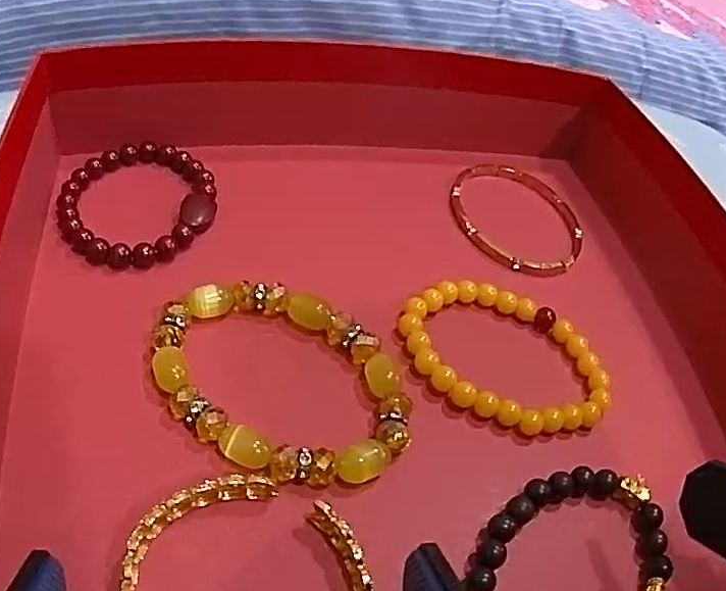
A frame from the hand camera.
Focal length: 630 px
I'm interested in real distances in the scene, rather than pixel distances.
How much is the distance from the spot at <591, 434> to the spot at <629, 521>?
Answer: 0.030 meters
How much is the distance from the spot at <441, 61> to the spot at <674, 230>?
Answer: 0.113 meters
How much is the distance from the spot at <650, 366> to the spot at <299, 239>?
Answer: 0.133 meters
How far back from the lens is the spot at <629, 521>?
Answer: 0.166 meters
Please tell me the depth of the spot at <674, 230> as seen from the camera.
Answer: 0.228 meters
